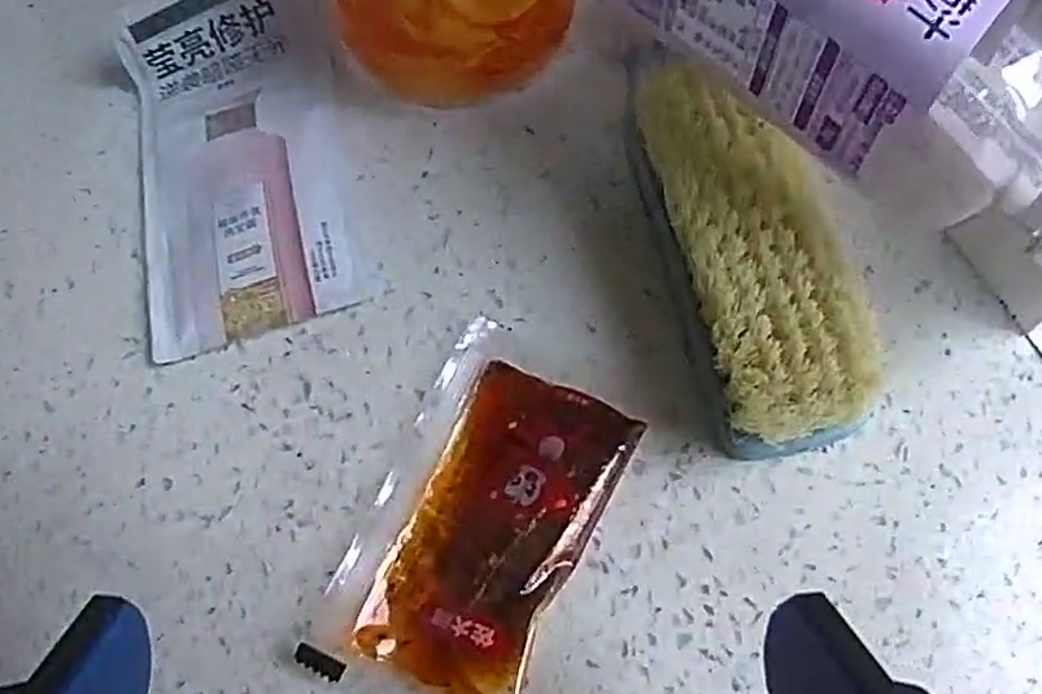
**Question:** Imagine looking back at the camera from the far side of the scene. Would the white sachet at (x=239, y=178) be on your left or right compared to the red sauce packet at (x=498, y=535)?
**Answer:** Right.

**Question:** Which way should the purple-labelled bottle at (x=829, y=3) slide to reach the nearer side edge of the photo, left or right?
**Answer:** Right.

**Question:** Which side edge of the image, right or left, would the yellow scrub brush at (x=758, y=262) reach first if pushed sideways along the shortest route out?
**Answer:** Right.

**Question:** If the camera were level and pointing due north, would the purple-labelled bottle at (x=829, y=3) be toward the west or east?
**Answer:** East.

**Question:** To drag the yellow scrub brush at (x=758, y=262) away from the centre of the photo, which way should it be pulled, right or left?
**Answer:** Right.

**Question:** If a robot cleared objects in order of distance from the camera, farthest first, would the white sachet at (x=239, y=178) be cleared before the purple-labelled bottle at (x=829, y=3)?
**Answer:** Yes.

